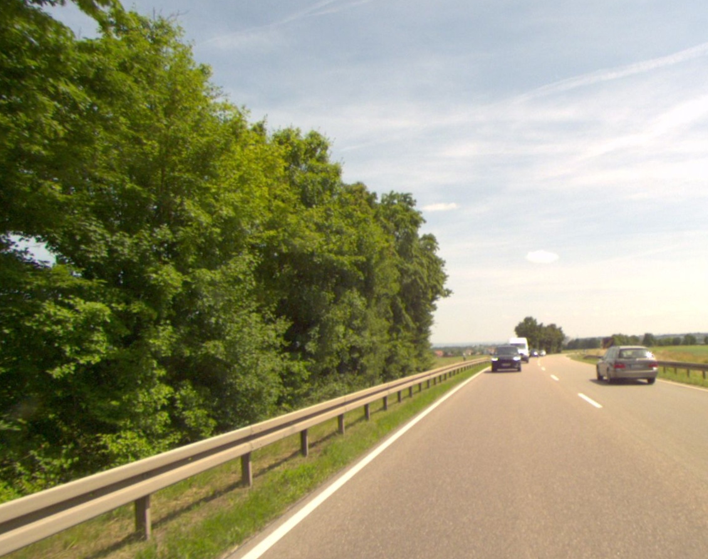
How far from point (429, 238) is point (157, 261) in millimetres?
21020

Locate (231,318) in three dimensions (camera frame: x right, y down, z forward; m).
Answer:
(-2.05, 0.76, 11.18)

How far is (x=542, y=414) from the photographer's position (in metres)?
12.7

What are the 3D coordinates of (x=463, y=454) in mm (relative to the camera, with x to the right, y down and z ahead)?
(1704, 2707, 8522)

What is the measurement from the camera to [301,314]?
50.2 feet

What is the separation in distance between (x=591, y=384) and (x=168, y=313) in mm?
17083

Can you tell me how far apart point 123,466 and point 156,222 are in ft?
15.0

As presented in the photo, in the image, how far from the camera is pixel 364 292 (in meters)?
19.7

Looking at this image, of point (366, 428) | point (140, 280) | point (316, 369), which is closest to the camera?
point (140, 280)

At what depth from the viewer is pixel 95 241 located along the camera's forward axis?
30.5 ft

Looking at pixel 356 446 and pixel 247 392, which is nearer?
pixel 356 446

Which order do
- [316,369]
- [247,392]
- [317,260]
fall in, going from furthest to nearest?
[316,369], [317,260], [247,392]

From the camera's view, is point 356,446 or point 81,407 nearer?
point 356,446

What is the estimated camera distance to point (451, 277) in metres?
32.0

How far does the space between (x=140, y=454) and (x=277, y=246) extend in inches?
216

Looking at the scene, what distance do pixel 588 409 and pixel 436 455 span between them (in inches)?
252

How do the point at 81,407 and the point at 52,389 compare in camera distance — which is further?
the point at 81,407

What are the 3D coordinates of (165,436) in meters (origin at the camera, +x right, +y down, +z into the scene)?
(-3.07, 2.74, 10.65)

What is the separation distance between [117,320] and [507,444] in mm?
6102

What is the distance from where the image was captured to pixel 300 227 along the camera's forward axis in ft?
41.1

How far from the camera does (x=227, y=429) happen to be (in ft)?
37.1

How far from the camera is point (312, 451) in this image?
1015cm

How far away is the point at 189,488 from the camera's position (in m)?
5.75
